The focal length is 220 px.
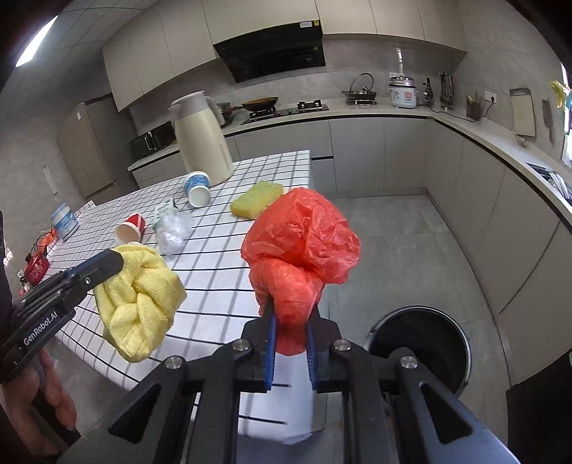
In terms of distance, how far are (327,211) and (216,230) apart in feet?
1.035

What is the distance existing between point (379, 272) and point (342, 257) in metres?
1.299

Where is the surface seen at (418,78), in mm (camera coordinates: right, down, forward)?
(1256, -1614, 1362)

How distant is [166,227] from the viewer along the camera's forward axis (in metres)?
0.349

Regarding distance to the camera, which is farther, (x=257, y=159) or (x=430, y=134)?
(x=430, y=134)

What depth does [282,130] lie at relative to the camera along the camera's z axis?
1.538 metres

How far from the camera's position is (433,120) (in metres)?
1.214

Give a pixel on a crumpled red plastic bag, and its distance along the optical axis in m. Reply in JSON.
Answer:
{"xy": [304, 236], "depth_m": 0.107}

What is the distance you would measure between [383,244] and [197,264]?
138.0cm

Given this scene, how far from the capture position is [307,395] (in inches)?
6.61

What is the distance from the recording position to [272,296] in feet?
0.330

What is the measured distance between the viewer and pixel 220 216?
426 millimetres

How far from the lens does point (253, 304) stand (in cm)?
25.6

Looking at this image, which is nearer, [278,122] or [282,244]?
[282,244]

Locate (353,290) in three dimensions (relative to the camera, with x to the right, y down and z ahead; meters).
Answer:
(0.383, 0.265, 1.228)

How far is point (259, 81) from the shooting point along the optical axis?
1669 mm

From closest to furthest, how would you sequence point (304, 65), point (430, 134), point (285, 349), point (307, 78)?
point (285, 349) → point (430, 134) → point (304, 65) → point (307, 78)

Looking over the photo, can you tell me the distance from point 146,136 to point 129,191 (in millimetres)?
654

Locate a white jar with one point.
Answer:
(64, 221)

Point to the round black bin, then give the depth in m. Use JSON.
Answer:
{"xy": [429, 339], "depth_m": 0.417}
